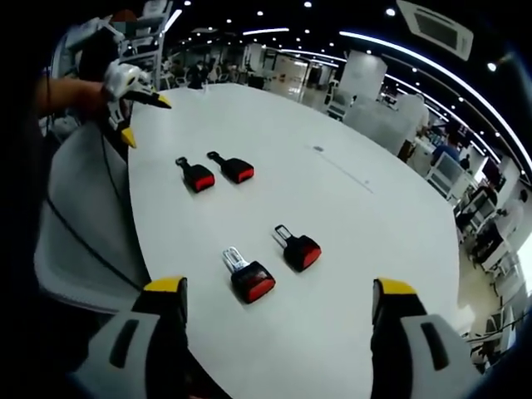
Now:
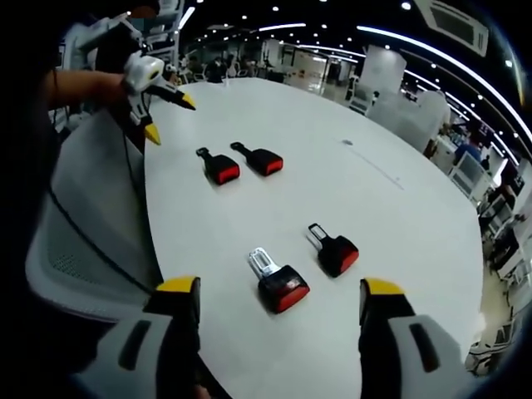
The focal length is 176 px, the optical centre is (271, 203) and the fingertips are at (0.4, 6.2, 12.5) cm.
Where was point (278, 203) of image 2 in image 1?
[249, 207]
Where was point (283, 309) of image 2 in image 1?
[253, 300]
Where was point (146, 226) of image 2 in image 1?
[132, 231]
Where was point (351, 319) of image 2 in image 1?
[317, 310]
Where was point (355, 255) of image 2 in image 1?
[317, 252]
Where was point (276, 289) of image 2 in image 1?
[246, 282]
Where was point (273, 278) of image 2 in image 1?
[244, 272]
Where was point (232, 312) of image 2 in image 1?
[210, 302]
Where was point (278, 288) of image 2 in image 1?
[248, 281]
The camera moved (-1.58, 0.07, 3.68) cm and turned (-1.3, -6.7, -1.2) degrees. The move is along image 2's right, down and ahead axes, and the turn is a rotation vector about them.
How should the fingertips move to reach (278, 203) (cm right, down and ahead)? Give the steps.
In image 1: (249, 207)
Lens distortion: small
With the camera's turn undone = (249, 207) rotated by (1.3, 6.7, 1.2) degrees = (270, 203)
Shift in x = 270 - 278 = -8 px, too small to triangulate
Estimated depth: about 30.6 cm
Right of the camera = (x - centre x) * depth / focal length = (278 - 271) * 30.6 / 176 = 1.2 cm
Down from the camera = (y - centre y) * depth / focal length = (203 - 203) * 30.6 / 176 = 0.0 cm
From the fingertips = (right, down, depth) - fingertips = (1.2, 0.0, 30.6) - (0.4, 6.2, 12.5) = (0.8, -6.2, 18.1) cm
Between the fingers? no
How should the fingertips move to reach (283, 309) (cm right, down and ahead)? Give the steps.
In image 1: (253, 300)
Lens distortion: too large to triangulate
Estimated depth: about 17.5 cm
Right of the camera: about 1.3 cm
Down from the camera: about 12.1 cm
From the fingertips = (right, down, depth) - fingertips = (1.3, 12.1, 17.5) - (0.4, 6.2, 12.5) = (0.9, 5.9, 5.0) cm
Between the fingers? no
